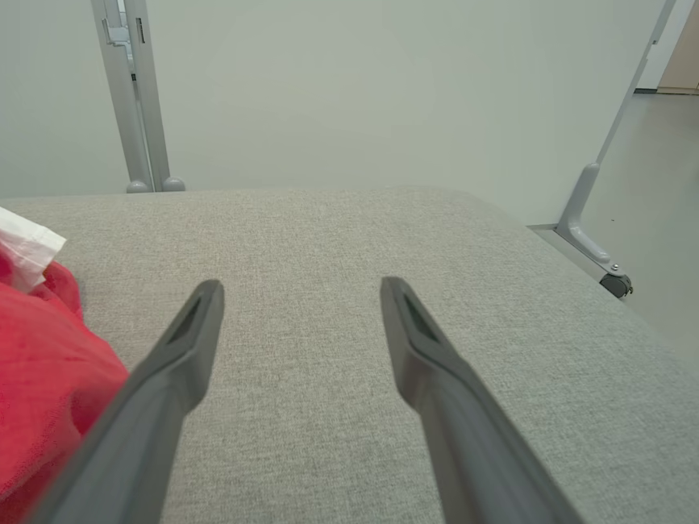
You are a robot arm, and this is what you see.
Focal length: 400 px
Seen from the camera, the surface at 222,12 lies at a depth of 54.5 centimeters.
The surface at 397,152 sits 79.0 centimeters from the camera.
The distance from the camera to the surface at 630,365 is 27.8 centimeters.
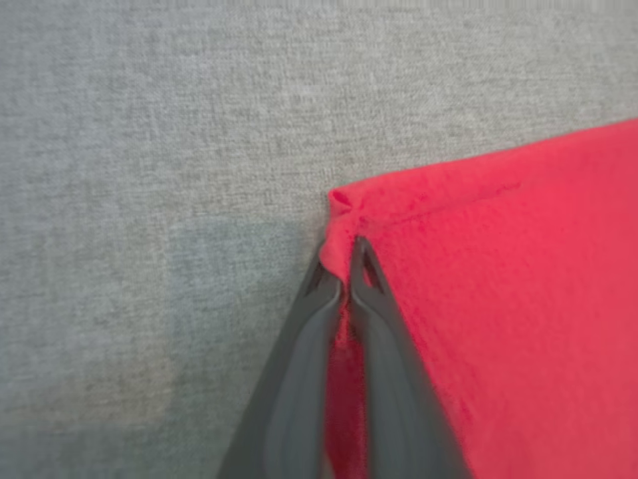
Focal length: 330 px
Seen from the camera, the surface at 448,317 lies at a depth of 9.3 centimeters.
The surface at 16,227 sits 7.9 centimeters from the camera.
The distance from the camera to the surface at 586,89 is 9.8 centimeters.
